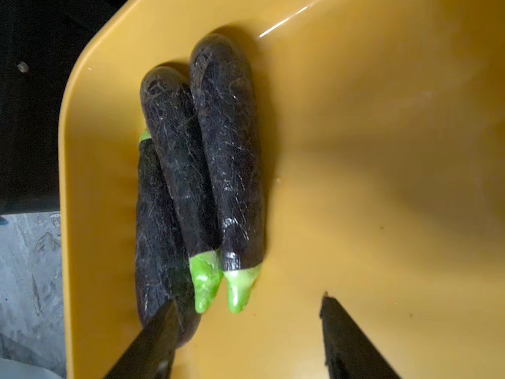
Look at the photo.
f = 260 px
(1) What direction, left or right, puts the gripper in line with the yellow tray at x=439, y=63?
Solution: right
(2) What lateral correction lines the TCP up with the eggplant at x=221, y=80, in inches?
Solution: 0.7 in left
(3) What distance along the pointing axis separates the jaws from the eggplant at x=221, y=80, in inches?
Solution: 3.1 in
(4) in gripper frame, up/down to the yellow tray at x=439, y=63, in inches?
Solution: 3.0 in up
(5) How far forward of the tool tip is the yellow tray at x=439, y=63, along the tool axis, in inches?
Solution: 2.7 in
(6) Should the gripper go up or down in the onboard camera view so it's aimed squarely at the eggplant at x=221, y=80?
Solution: up
